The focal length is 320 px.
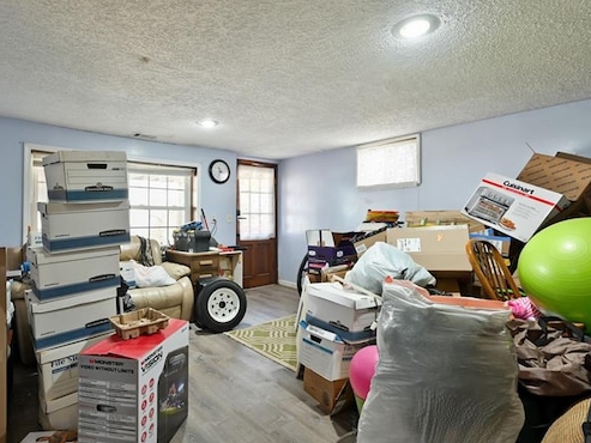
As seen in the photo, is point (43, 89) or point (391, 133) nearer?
point (43, 89)

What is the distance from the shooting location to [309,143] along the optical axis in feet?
14.7

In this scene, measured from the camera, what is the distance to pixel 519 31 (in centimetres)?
186

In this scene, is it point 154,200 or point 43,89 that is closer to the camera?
point 43,89

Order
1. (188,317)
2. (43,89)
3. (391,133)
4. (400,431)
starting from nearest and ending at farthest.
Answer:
(400,431) < (43,89) < (188,317) < (391,133)

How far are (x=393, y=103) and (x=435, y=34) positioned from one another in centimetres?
112

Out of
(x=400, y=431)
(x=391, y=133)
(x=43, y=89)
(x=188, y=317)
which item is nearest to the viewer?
(x=400, y=431)

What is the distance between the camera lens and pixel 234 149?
4770mm

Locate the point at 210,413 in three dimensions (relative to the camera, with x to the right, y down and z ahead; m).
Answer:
(-0.54, 1.19, 1.93)

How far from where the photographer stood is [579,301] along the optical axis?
65.6 inches

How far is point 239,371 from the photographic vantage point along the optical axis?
246 centimetres

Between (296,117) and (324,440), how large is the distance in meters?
2.75

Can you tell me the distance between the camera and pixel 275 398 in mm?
2135

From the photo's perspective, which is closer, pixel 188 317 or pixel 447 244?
pixel 447 244

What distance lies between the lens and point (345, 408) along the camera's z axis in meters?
2.05

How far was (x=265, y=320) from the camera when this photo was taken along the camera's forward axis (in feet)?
12.1

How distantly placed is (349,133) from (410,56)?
1.88 metres

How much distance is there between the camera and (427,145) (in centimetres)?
395

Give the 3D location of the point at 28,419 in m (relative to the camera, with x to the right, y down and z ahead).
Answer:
(-1.60, 1.19, 1.74)

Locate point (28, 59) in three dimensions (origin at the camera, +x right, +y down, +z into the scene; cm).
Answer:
(-172, -104, 186)

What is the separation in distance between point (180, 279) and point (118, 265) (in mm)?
1464

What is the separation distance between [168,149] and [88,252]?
273 centimetres

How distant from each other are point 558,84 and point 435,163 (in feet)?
4.43
